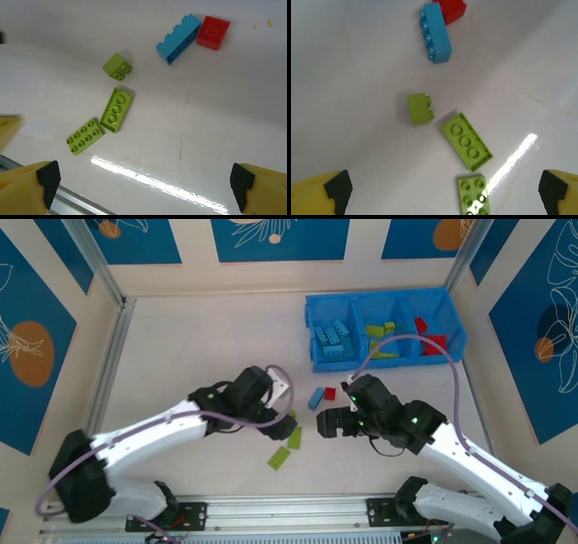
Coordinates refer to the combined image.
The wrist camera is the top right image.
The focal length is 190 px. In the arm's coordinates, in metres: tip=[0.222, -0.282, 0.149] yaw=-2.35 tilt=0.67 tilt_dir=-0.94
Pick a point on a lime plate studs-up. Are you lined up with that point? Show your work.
Lime plate studs-up: at (475, 201)
Spot straight below the gripper: (429, 163)
Error right in the image: about 0.051 m
Error up in the image: about -0.041 m
Image right, in the arm's axes = (cos(yaw), sin(yaw)) = (cos(-2.35), sin(-2.35)) = (-0.703, -0.711)
Image up, in the arm's axes = (-sin(yaw), cos(yaw)) = (0.711, -0.703)
Move = error right * image right + error up * image up = 0.051 * (-0.703, -0.711) + (-0.041) * (0.711, -0.703) = (-0.065, -0.007) m
Goal = tip + move = (0.222, -0.282) + (-0.065, -0.007) = (0.157, -0.289) m
Length of the move = sqrt((-0.065)^2 + (-0.007)^2) = 0.065 m
Lined up (within 0.02 m)? 0.065 >= 0.02, so no
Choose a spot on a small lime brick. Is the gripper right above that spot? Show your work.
Small lime brick: at (419, 109)
Spot straight below the gripper: (429, 163)
Error right in the image: about -0.013 m
Error up in the image: about 0.057 m
Image right, in the arm's axes = (cos(yaw), sin(yaw)) = (cos(-2.35), sin(-2.35)) = (-0.703, -0.711)
Image up, in the arm's axes = (-sin(yaw), cos(yaw)) = (0.711, -0.703)
Move = error right * image right + error up * image up = -0.013 * (-0.703, -0.711) + 0.057 * (0.711, -0.703) = (0.050, -0.031) m
Goal = tip + move = (0.222, -0.282) + (0.050, -0.031) = (0.272, -0.313) m
Length of the move = sqrt(0.050^2 + (-0.031)^2) = 0.059 m
Lined up (within 0.02 m)? 0.059 >= 0.02, so no
